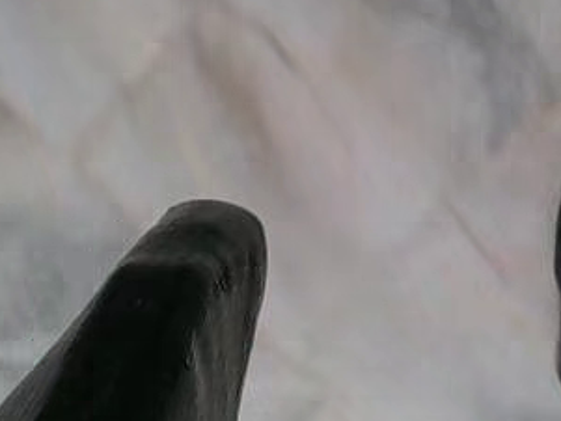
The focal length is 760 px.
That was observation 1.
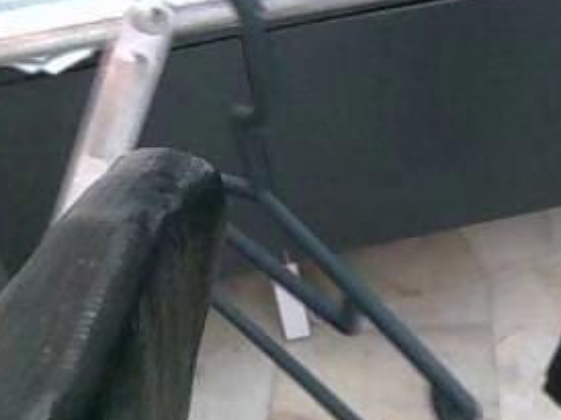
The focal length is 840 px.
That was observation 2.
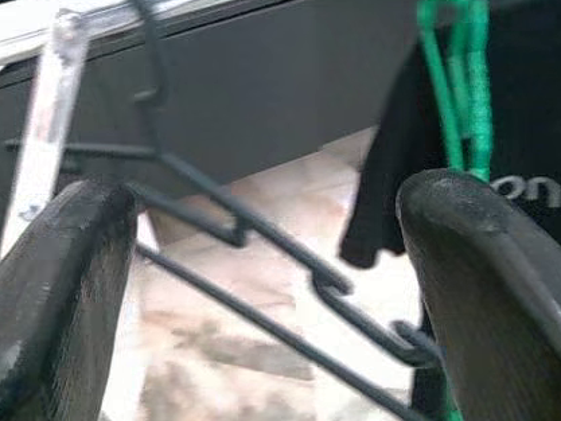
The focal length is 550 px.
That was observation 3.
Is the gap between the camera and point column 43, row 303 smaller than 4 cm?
No
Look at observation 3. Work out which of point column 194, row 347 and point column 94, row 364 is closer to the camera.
Point column 94, row 364
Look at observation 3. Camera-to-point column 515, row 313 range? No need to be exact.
7 cm
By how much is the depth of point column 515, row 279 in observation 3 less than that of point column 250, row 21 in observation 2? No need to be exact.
19 cm
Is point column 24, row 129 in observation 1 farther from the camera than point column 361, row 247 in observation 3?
Yes
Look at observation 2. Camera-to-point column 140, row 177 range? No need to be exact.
9 cm
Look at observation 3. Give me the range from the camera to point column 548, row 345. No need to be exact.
6 cm
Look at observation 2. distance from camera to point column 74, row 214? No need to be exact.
8 cm
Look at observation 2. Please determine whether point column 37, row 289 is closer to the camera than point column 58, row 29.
Yes
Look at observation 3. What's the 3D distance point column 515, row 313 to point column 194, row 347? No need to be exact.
104 cm
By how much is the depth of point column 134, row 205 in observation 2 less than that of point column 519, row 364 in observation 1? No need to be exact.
53 cm
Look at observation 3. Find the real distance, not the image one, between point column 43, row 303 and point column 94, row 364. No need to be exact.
2 cm
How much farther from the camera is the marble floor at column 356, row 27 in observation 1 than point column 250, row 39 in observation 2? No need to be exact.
37 cm
